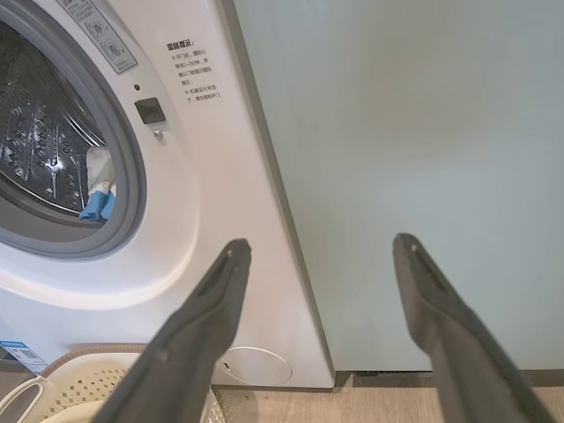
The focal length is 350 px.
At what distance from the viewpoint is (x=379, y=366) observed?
48.3 centimetres

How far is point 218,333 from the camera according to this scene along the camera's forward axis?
8.4 cm

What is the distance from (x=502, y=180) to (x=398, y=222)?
0.101 m

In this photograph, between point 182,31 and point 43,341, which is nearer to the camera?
point 182,31

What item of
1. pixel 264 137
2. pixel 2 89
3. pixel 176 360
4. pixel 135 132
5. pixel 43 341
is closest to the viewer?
pixel 176 360

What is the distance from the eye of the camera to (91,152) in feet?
1.686

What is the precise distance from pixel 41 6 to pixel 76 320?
1.443 ft

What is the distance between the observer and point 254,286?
1.420ft

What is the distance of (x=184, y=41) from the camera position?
10.82 inches

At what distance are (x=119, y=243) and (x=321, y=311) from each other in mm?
268

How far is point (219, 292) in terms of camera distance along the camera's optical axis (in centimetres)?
8.7

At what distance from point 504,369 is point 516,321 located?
409 millimetres

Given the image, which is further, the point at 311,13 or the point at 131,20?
the point at 131,20

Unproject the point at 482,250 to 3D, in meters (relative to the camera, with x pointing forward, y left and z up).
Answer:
(0.333, -0.204, -0.040)

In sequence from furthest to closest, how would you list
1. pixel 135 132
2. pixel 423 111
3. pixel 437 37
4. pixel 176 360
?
pixel 135 132 → pixel 423 111 → pixel 437 37 → pixel 176 360

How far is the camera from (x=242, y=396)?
0.607 m

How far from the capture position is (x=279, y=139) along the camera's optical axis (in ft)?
1.007

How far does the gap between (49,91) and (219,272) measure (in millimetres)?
469

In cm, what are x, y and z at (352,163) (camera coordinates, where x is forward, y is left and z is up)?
(30.5, -6.3, 4.3)

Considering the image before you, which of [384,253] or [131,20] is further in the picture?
[384,253]

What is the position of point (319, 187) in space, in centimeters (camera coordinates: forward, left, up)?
(32.8, -3.6, 2.2)

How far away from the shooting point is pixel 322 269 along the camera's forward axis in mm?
392

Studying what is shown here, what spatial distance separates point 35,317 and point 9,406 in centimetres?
12.8
